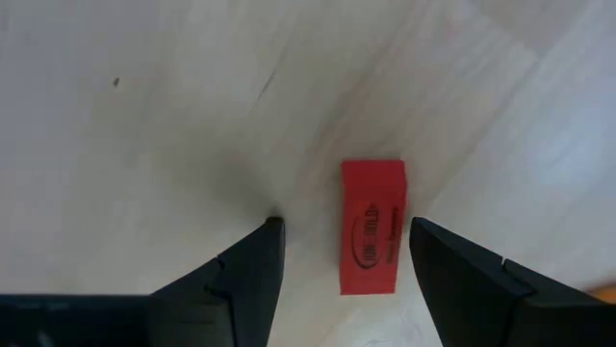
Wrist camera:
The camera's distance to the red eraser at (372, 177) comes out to 98 millimeters.
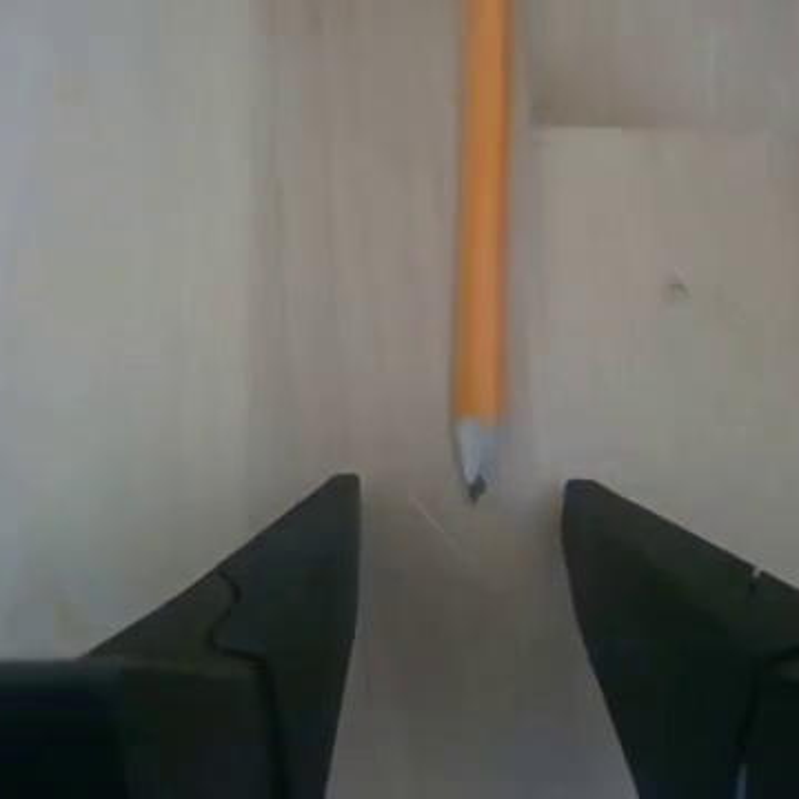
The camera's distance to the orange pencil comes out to 108 millimeters.
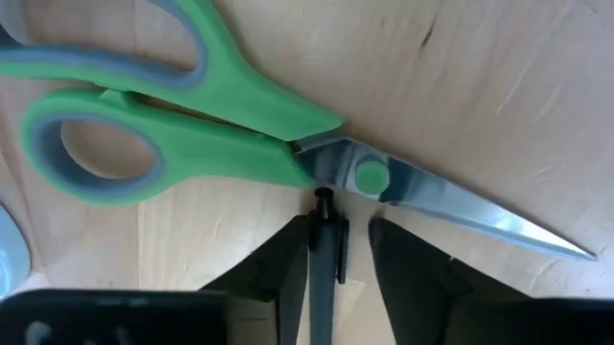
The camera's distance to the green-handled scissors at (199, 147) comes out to 90 millimeters.
